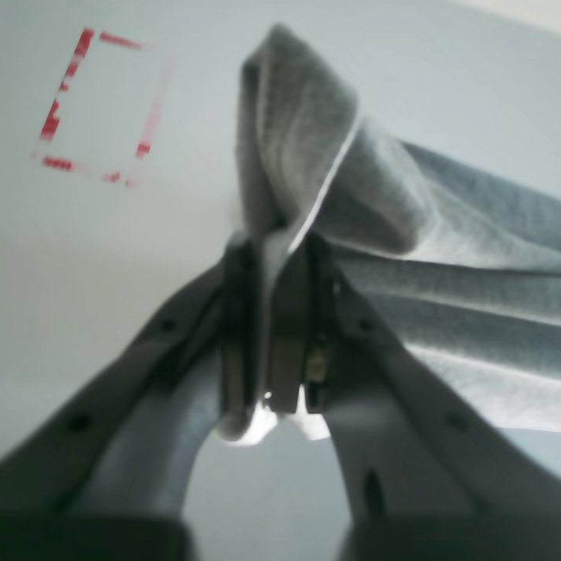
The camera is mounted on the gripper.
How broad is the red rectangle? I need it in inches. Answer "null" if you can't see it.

3.6

